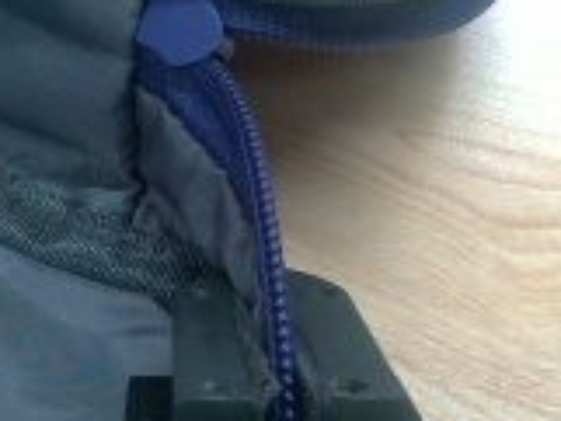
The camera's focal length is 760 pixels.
measured depth of pixel (60, 186) (mm) = 130
distance from camera to pixel (12, 5) (mm) = 121
deeper object, pixel (33, 259) vs pixel (242, 123) = pixel (33, 259)
pixel (231, 154) vs pixel (506, 287) nearer camera = pixel (231, 154)
pixel (182, 113) camera depth (mm) = 103
